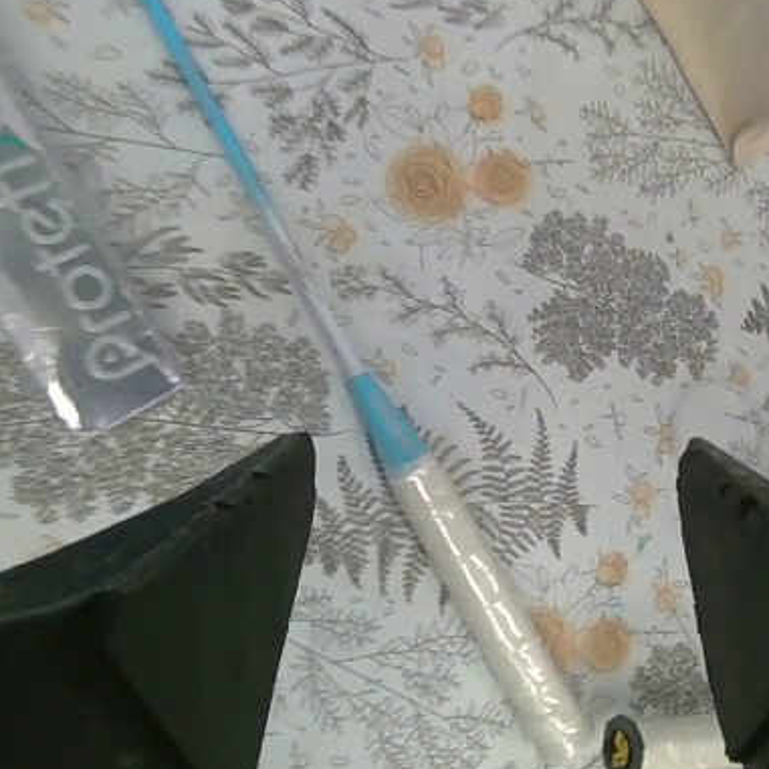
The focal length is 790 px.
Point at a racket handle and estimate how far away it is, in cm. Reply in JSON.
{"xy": [483, 594], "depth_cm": 36.2}
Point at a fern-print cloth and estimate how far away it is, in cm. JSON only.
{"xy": [491, 160], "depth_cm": 40.4}
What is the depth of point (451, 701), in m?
0.38
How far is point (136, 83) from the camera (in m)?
0.34
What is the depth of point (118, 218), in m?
0.33
